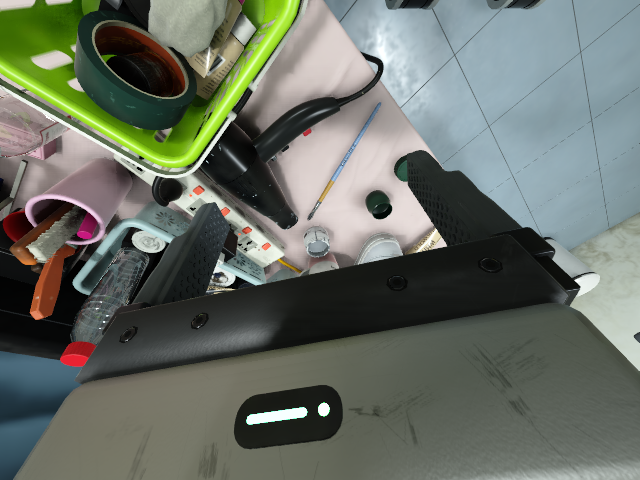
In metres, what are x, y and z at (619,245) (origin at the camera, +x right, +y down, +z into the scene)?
(2.123, 0.039, 1.813)

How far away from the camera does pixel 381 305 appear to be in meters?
0.056

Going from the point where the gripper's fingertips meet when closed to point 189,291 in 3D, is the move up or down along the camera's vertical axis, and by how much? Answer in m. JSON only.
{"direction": "down", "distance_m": 0.049}

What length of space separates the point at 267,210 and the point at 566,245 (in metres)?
2.497

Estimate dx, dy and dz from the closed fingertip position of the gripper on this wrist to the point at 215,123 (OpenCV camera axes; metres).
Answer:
(-0.098, -0.088, 0.103)

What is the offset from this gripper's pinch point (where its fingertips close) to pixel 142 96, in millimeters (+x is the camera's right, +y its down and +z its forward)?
(-159, -105, 86)

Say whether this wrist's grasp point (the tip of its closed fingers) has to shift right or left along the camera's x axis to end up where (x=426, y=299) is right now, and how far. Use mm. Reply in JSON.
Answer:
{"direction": "right", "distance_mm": 28}

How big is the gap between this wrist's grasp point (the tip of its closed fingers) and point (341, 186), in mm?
329

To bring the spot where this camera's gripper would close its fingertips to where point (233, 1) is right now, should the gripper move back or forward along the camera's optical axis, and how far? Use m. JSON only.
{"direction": "forward", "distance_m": 0.108}

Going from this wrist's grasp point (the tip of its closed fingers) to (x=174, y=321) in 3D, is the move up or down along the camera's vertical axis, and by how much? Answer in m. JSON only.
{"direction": "down", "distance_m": 0.049}

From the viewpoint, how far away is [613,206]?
5.690 feet

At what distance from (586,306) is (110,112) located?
2.645 m

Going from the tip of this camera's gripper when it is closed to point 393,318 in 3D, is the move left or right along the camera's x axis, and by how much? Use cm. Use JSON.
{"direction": "right", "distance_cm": 2.1}

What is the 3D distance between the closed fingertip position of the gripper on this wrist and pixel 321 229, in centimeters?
36.2

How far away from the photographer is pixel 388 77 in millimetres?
1008

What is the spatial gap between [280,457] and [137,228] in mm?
450

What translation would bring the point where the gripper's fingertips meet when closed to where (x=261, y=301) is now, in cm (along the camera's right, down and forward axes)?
(-1.0, 4.3, -8.4)

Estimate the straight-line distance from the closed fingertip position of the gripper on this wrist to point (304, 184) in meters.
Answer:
0.313

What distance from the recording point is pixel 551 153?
4.488 feet

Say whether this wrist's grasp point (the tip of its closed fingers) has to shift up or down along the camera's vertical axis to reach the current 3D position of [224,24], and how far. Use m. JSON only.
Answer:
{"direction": "up", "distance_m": 0.197}
